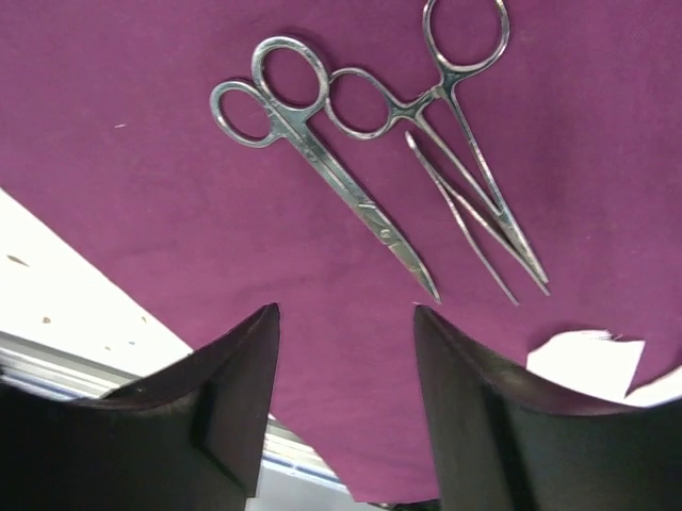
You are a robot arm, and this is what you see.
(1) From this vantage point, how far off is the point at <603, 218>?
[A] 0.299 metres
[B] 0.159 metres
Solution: [B] 0.159 metres
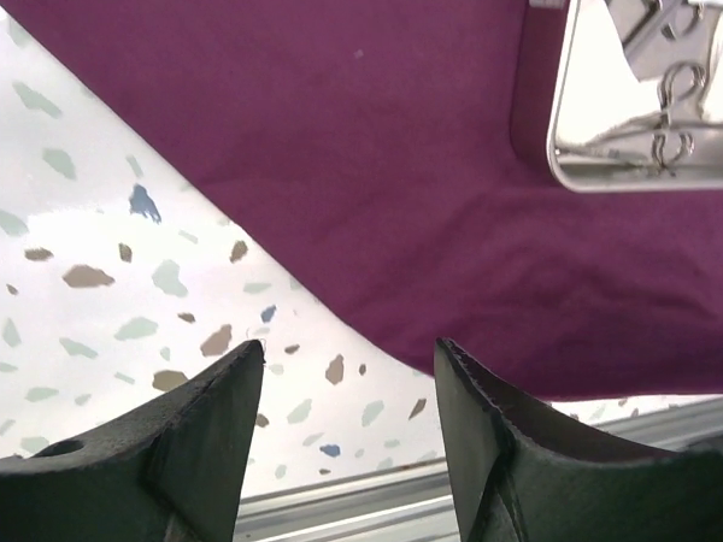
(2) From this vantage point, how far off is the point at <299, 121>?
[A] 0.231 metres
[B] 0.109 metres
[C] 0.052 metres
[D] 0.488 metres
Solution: [A] 0.231 metres
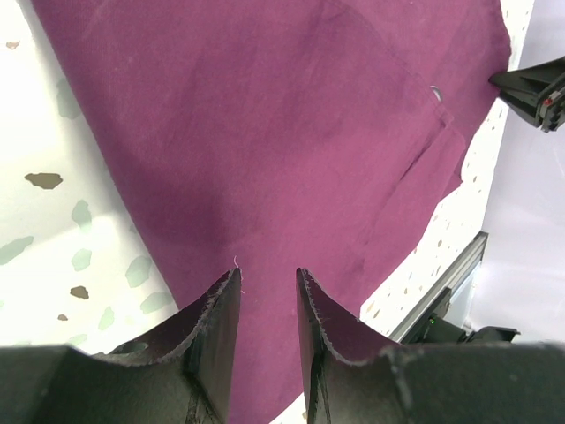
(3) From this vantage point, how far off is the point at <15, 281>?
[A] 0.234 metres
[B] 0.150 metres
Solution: [B] 0.150 metres
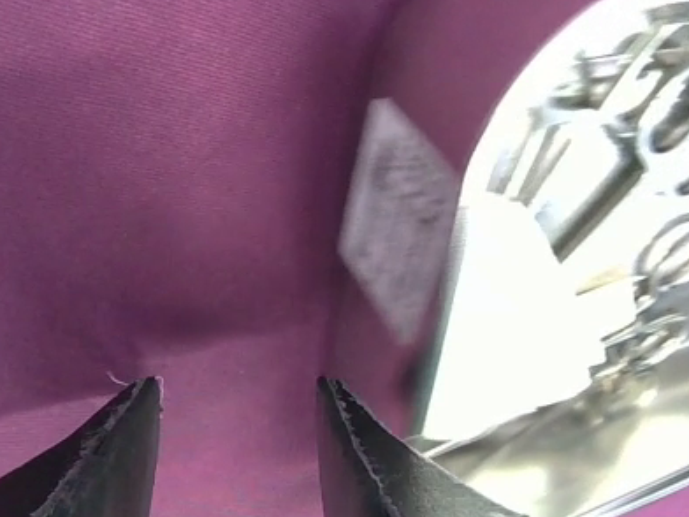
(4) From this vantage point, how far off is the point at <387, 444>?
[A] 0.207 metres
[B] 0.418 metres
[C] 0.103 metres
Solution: [C] 0.103 metres
